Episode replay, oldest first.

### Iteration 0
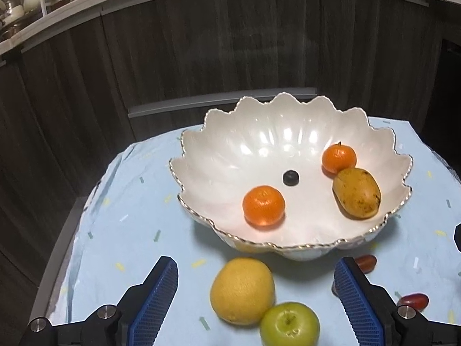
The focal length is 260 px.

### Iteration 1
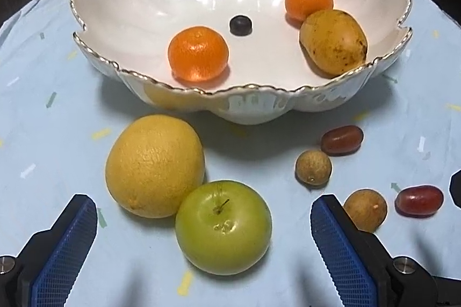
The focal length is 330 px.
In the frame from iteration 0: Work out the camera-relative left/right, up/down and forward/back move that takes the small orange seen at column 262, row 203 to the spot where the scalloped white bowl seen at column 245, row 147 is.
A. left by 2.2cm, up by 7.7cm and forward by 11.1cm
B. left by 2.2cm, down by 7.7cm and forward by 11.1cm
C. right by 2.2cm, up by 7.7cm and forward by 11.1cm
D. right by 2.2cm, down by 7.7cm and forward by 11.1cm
A. left by 2.2cm, up by 7.7cm and forward by 11.1cm
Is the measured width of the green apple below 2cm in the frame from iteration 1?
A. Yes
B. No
B. No
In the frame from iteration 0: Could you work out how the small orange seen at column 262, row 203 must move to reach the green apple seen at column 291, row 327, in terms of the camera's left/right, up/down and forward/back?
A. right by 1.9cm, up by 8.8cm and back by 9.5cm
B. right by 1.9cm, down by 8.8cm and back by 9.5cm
B. right by 1.9cm, down by 8.8cm and back by 9.5cm
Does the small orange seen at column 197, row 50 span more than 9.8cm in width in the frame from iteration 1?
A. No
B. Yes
A. No
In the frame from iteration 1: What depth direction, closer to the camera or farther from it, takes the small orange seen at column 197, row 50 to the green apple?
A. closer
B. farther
A. closer
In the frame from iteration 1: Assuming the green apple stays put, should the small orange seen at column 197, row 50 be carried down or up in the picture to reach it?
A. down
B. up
A. down
